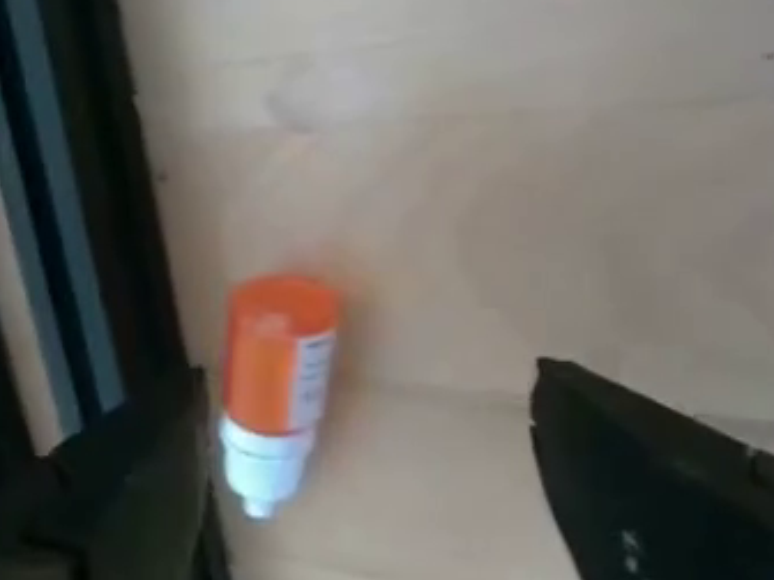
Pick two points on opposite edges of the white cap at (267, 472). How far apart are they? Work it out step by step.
True size ≈ 1.3 cm
Opposite edges: (226, 466), (301, 477)
Size in the image = √((301 − 226)² + (477 − 466)²) = 76 px
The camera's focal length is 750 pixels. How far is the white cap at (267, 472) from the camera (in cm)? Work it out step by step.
Distance from the camera = focal length × true size / size in the image = 750 × 1.3 / 76 = 12.8 cm
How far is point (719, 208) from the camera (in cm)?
10.1
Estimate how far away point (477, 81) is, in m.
0.109
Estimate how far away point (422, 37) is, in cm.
11.0
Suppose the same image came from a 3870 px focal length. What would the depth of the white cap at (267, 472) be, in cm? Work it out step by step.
Distance from the camera = focal length × true size / size in the image = 3870 × 1.3 / 76 = 66.2 cm
